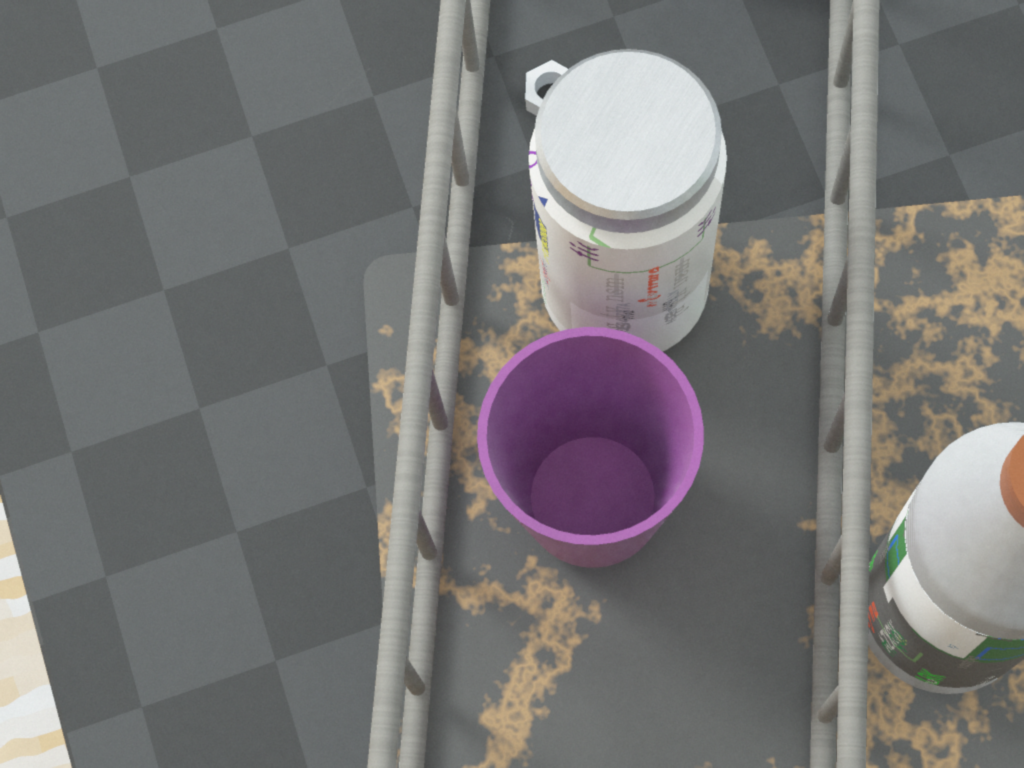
<question>how far away is the cup at pixel (590,442) from the jar at pixel (627,195)
I need it in centimetres.</question>
<answer>14.0 cm.</answer>
<question>how far away is the surface at (581,382) from the surface at (623,103)
I need it in centimetres.</question>
<answer>10.8 cm.</answer>
<question>how far away is the surface at (611,261) from the surface at (697,419)
I need it in centimetres.</question>
<answer>5.8 cm.</answer>
<question>how far away is the surface at (955,44) from the surface at (912,57)
I need it in centimetres.</question>
<answer>1.8 cm.</answer>
<question>Which is nearest the camera out of the cup at pixel (590,442) and the jar at pixel (627,195)?</question>
<answer>The jar.</answer>
